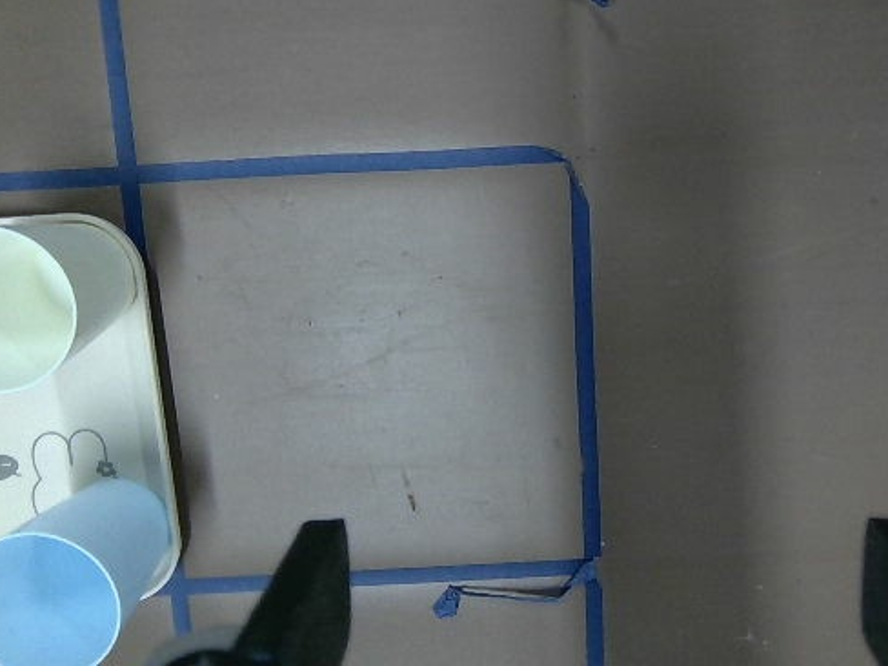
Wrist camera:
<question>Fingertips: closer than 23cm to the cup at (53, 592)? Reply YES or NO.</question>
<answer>NO</answer>
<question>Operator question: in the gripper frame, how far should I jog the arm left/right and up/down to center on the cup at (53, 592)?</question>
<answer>27.6cm left / 16.4cm down</answer>
